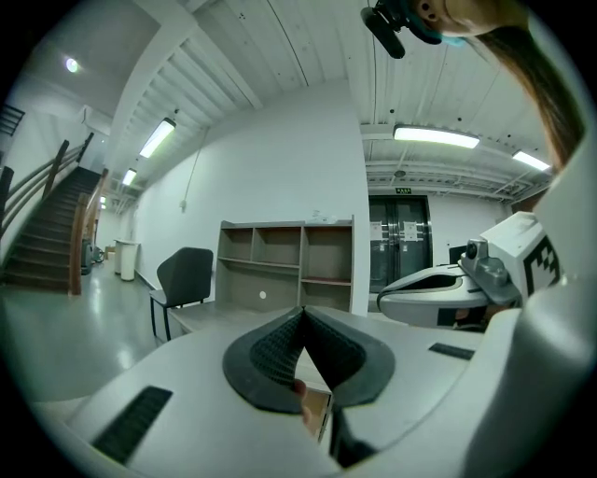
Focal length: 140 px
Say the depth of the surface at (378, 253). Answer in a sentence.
The camera sees the surface at (378, 253) at a depth of 301.4 cm.

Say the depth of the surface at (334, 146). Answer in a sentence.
The camera sees the surface at (334, 146) at a depth of 85.4 cm.

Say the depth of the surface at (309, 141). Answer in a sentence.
The camera sees the surface at (309, 141) at a depth of 92.2 cm.

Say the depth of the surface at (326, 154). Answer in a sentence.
The camera sees the surface at (326, 154) at a depth of 86.5 cm.

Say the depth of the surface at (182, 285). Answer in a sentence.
The camera sees the surface at (182, 285) at a depth of 73.6 cm.

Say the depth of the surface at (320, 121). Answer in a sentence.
The camera sees the surface at (320, 121) at a depth of 92.2 cm.

